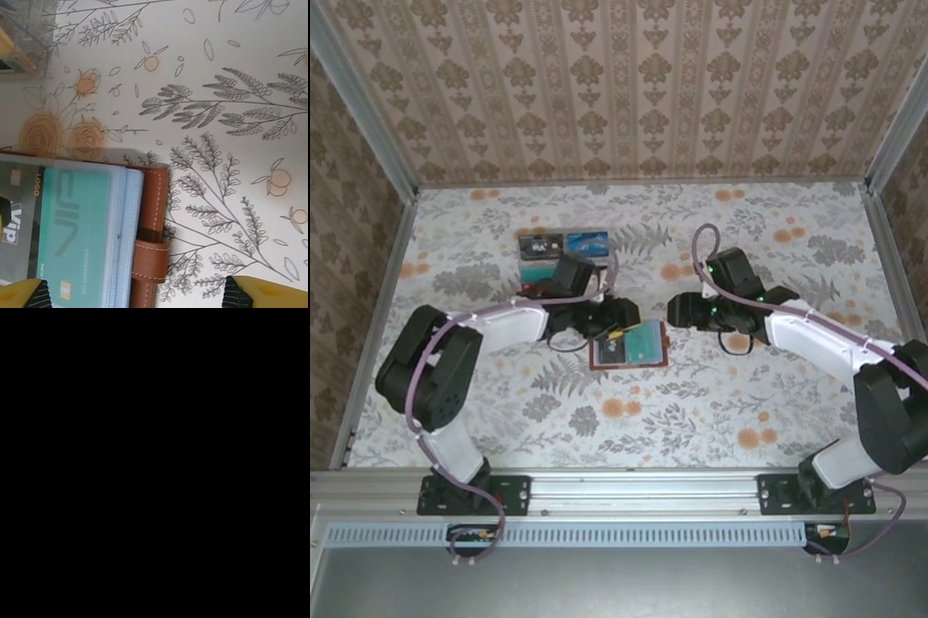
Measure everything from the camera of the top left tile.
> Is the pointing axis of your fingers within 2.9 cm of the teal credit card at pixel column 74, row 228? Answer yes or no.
no
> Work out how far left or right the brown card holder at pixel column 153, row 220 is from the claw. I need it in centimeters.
1.1 cm right
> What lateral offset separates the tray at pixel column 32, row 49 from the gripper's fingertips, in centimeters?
6.9 cm left
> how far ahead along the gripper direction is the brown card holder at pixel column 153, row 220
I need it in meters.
0.082 m
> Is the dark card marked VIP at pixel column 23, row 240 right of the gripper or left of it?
left
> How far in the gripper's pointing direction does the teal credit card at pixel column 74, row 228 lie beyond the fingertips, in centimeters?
10.0 cm
